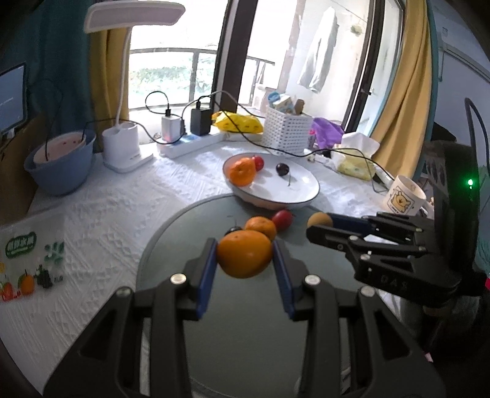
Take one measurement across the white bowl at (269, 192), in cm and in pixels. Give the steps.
True span ≈ 17.0 cm
Opposite edges: (222, 171), (319, 192)
Span in pixels = sqrt((319 - 222)^2 + (192 - 171)^2) = 99 px
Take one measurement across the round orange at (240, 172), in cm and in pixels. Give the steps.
True span ≈ 4.6 cm
Opposite edges: (228, 174), (255, 170)
Span in pixels = sqrt((255 - 228)^2 + (174 - 170)^2) = 27 px
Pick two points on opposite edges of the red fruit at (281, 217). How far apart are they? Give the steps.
True span ≈ 2.6 cm
Opposite edges: (278, 211), (287, 227)
Span in pixels = sqrt((287 - 278)^2 + (227 - 211)^2) = 18 px
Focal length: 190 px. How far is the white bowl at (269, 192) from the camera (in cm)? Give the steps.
Depth = focal length * true span / span in pixels = 190 * 17.0 / 99 = 32.6 cm
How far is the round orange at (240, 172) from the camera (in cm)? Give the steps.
Depth = focal length * true span / span in pixels = 190 * 4.6 / 27 = 32.4 cm
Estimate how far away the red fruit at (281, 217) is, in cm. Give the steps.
Depth = focal length * true span / span in pixels = 190 * 2.6 / 18 = 27.4 cm
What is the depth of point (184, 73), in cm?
151.6
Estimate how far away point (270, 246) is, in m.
0.113
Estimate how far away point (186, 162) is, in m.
0.383
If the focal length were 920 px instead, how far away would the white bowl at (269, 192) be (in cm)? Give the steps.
Depth = focal length * true span / span in pixels = 920 * 17.0 / 99 = 158.0 cm
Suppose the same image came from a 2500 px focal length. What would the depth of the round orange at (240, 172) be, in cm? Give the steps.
Depth = focal length * true span / span in pixels = 2500 * 4.6 / 27 = 425.9 cm
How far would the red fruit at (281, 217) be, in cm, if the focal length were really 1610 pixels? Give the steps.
Depth = focal length * true span / span in pixels = 1610 * 2.6 / 18 = 232.6 cm
